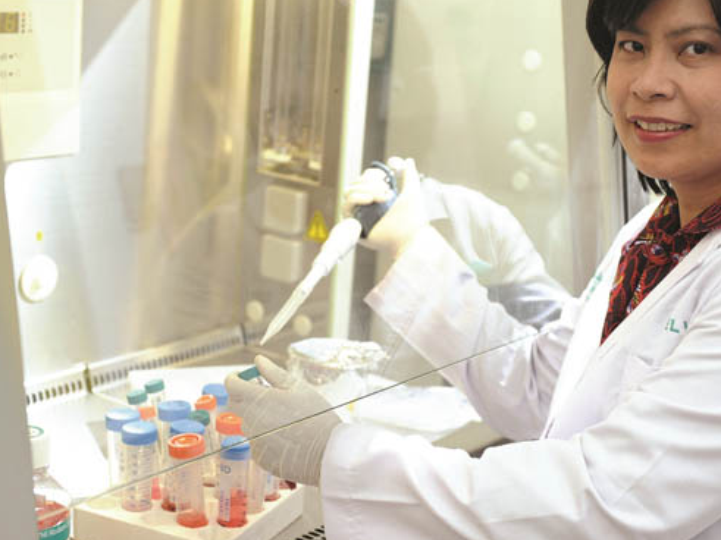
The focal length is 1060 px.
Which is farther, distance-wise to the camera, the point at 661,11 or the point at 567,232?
the point at 567,232

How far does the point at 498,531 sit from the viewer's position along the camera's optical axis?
113cm

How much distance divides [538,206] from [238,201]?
514 mm

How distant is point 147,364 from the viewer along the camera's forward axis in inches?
68.8

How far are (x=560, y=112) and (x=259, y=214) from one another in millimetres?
524

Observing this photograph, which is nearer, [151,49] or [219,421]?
[219,421]

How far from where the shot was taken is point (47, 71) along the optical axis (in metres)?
1.40

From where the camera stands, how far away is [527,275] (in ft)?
5.69

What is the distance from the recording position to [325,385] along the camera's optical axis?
143cm

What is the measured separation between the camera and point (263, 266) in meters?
1.75

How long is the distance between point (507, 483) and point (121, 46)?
0.96 meters

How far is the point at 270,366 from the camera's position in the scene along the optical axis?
4.57 ft

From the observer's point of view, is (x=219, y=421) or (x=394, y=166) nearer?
(x=219, y=421)

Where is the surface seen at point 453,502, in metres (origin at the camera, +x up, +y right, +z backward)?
(-0.25, 0.10, -1.14)

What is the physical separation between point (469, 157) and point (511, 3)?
0.83 feet

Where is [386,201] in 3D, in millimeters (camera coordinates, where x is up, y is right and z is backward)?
(102, 39, -1578)

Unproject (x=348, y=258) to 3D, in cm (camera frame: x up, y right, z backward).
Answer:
(2, -2, -158)

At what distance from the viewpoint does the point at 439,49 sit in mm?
1671

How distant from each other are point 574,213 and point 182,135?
672 millimetres

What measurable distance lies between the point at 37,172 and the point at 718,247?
0.98 meters

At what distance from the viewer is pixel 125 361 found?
1.74m
